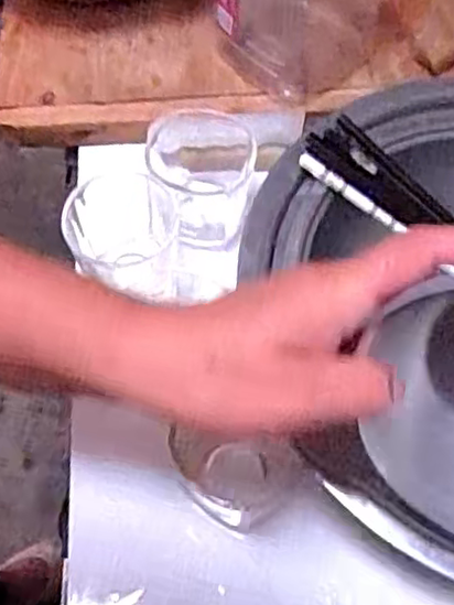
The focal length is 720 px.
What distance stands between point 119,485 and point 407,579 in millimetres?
172

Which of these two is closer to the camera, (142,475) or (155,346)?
(155,346)

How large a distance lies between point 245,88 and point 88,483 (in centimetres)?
31.6

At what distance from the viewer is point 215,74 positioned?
22.29 inches

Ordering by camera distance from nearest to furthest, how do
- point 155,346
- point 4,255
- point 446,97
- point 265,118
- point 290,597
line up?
point 155,346, point 4,255, point 290,597, point 446,97, point 265,118

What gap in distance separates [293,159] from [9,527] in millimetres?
904

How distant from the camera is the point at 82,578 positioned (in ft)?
1.394

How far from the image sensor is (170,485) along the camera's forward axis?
438 millimetres

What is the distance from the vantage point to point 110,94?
0.558 metres

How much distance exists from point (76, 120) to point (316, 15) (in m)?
0.221

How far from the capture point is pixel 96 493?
0.438 metres

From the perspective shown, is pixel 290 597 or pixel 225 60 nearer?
pixel 290 597

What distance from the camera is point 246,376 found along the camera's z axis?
247mm

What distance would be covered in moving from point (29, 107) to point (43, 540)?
31.37 inches

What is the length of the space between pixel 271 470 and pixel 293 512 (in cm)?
2.7

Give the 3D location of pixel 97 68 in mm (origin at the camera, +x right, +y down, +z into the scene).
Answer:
(-105, -189, 571)

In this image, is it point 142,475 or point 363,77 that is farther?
point 363,77

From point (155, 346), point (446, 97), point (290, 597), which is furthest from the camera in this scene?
point (446, 97)

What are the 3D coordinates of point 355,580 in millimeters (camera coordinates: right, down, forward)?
(71, 153, 414)

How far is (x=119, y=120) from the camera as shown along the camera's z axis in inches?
21.54

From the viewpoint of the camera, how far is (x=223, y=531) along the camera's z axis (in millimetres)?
429

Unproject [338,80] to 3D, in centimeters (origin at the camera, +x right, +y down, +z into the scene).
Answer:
(8.7, -17.4, 55.9)

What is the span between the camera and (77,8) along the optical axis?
2.000 feet
